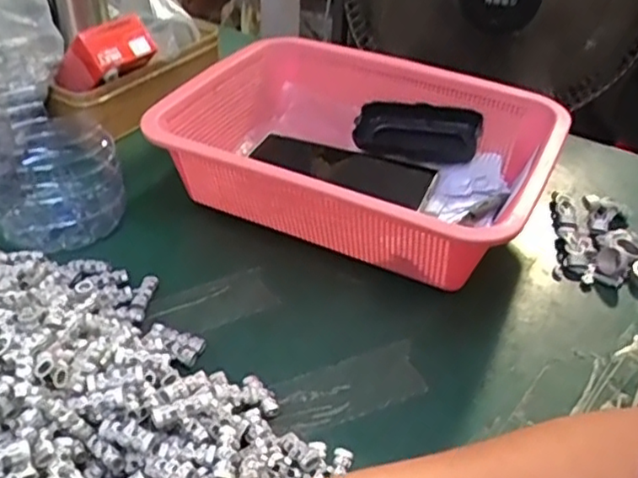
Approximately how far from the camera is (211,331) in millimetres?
449

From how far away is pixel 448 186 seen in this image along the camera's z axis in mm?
543

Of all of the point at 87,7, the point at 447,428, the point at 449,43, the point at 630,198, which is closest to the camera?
the point at 447,428

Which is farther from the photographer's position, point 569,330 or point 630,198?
point 630,198

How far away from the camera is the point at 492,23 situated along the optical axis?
759 millimetres

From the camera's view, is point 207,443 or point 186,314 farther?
point 186,314

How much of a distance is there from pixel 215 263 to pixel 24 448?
0.225 metres

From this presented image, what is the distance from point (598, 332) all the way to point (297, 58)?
1.180ft

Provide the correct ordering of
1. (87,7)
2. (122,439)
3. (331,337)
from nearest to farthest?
(122,439)
(331,337)
(87,7)

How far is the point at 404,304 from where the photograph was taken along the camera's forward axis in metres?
0.468

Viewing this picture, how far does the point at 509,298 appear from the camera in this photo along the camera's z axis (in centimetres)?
48.6

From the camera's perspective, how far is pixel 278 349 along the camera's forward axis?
43.7 centimetres

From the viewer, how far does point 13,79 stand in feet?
1.843

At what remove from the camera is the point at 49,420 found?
13.01 inches

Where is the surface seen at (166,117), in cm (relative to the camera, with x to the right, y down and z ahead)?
(-12.1, -9.7, 51.7)

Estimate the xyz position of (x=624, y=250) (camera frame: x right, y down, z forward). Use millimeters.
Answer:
(238, 9, 508)

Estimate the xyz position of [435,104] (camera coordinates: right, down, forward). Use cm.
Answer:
(10.6, -12.2, 59.3)

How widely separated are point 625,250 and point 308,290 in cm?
25.1

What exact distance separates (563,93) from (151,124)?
976 millimetres

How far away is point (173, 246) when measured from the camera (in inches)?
20.45

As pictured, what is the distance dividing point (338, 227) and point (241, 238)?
0.096 meters

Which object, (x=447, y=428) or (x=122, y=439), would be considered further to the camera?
(x=447, y=428)

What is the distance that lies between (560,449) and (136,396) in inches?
8.60
